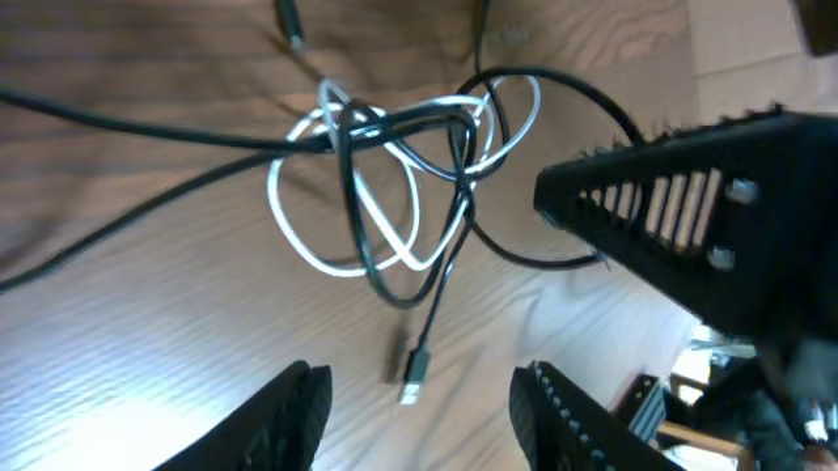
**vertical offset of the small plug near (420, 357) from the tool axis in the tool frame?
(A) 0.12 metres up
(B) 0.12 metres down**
B

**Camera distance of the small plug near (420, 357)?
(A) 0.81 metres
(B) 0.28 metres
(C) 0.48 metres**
B

